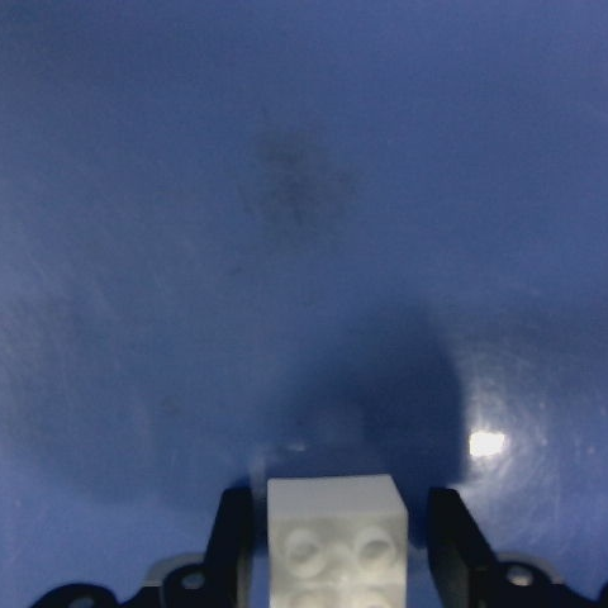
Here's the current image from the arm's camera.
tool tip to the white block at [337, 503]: 2 cm.
